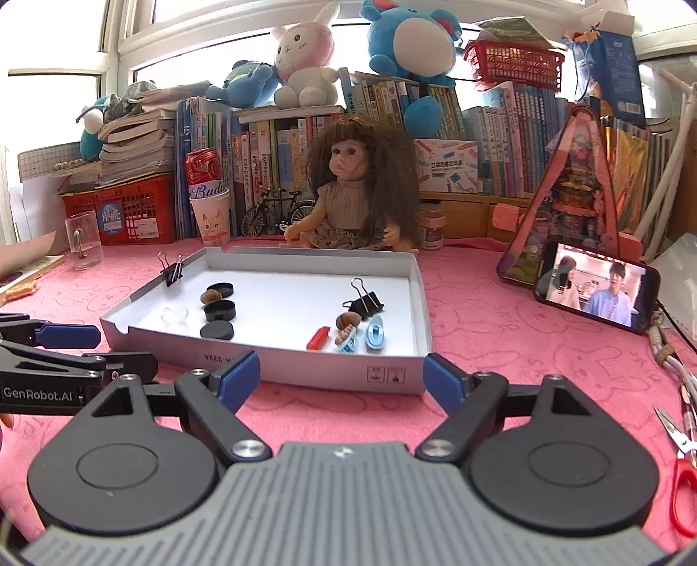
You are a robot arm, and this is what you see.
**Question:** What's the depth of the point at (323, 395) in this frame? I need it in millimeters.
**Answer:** 229

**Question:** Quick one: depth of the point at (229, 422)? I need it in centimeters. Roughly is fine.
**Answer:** 6

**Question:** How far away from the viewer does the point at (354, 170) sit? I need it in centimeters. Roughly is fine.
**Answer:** 48

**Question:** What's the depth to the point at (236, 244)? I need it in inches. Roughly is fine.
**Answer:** 23

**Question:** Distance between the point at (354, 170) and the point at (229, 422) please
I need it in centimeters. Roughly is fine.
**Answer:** 46

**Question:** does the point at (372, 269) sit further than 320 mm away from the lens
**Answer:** yes

